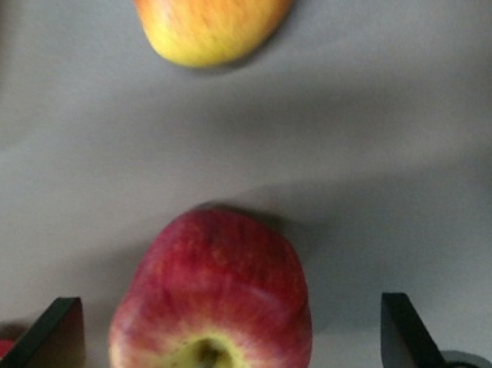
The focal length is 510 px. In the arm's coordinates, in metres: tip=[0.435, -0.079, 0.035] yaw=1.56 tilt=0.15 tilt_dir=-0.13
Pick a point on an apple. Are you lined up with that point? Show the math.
Apple: at (211, 319)
Going straight down, the gripper lands at: (235, 306)
Error right in the picture ~ -0.006 m
Error up in the picture ~ 0.004 m
Picture right, in the arm's axes = (cos(yaw), sin(yaw)) = (cos(1.56), sin(1.56)) = (0.011, 1.000)
Picture up, in the arm's axes = (-sin(yaw), cos(yaw)) = (-1.000, 0.011)
Move = error right * picture right + error up * picture up = -0.006 * (0.011, 1.000) + 0.004 * (-1.000, 0.011) = (-0.004, -0.006) m
Goal = tip + move = (0.435, -0.079) + (-0.004, -0.006) = (0.431, -0.085) m
Distance to move = sqrt((-0.004)**2 + (-0.006)**2) = 0.007 m
Lined up (within 0.02 m)? 0.007 < 0.02, so yes
